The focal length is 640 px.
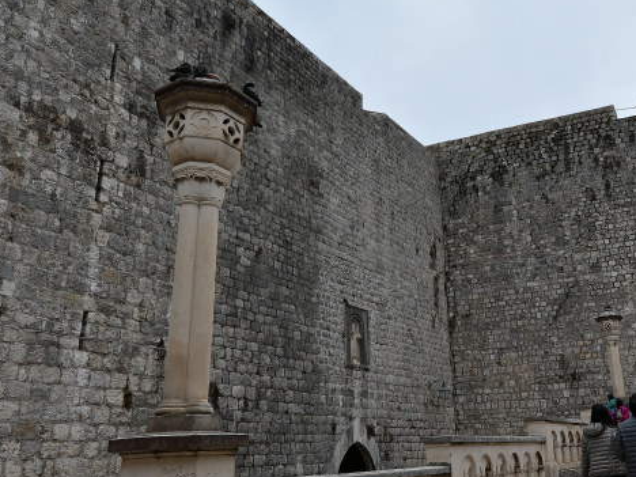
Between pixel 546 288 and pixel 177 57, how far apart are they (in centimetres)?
1260

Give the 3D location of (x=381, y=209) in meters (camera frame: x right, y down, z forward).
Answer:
(1.84, -0.78, 17.69)

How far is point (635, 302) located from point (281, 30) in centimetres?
1203

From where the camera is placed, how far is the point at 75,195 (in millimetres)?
9784

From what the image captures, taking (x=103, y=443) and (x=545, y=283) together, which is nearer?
(x=103, y=443)

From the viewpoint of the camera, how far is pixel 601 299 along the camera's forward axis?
17650mm

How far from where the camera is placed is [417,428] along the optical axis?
55.9 ft

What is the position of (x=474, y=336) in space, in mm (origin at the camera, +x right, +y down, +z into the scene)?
(5018, 3107, 19493)

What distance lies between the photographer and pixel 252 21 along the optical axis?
14032 millimetres

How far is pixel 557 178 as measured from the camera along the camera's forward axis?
64.0 feet

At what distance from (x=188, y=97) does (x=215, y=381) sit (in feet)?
24.4

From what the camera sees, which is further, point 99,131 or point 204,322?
point 99,131

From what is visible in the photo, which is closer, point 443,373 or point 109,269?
point 109,269

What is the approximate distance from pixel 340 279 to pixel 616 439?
33.9 ft

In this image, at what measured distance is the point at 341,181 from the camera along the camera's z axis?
52.7 feet

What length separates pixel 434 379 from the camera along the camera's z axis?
18.3m

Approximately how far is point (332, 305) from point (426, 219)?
21.0 ft

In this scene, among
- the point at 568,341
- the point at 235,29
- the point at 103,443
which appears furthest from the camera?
the point at 568,341

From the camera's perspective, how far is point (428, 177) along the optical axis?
20961 mm

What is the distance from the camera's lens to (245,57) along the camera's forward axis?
13651 millimetres

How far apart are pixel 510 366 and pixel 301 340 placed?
8.27 meters

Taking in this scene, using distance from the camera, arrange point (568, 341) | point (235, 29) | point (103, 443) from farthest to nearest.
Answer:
point (568, 341)
point (235, 29)
point (103, 443)

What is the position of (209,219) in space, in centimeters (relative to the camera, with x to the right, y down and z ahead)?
(-72, -13, 463)
